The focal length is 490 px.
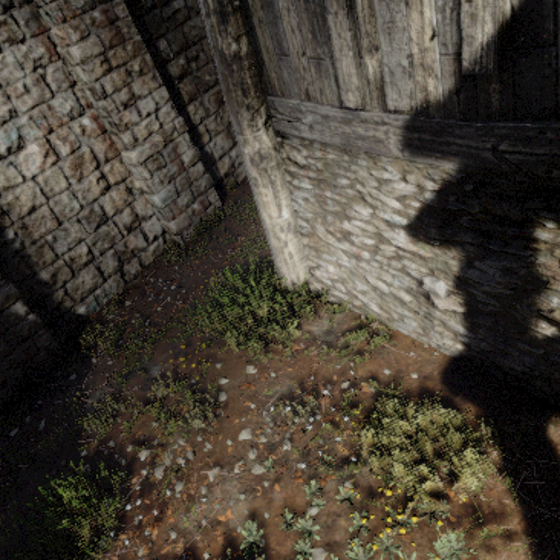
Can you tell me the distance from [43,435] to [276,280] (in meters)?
3.97

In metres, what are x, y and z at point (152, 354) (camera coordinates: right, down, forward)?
(-1.94, 1.08, 7.44)

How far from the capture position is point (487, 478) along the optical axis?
15.4 feet

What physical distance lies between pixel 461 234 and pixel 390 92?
1.34 metres

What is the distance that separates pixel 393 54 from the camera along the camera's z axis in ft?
11.7

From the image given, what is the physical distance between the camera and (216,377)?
659cm

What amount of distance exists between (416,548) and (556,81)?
368 cm

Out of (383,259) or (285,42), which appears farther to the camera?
(383,259)

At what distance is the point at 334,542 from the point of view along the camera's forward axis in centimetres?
472

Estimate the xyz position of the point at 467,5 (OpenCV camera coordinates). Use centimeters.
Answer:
(114, -168, 292)

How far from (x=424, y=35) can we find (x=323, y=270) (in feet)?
12.0

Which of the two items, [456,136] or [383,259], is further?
[383,259]

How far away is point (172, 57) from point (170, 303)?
15.8 ft

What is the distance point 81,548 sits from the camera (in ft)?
18.1

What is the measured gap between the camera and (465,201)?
3997 millimetres

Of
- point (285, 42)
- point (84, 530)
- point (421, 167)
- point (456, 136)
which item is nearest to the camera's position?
point (456, 136)

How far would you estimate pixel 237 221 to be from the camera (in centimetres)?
945

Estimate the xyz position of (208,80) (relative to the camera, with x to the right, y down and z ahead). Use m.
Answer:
(-1.50, -4.23, 9.77)

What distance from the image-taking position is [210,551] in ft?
16.5

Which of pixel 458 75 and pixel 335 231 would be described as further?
pixel 335 231

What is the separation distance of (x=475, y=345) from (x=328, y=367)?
168 cm

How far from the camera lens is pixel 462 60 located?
313 centimetres

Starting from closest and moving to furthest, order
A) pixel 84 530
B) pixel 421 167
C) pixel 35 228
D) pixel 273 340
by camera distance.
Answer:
1. pixel 421 167
2. pixel 84 530
3. pixel 273 340
4. pixel 35 228
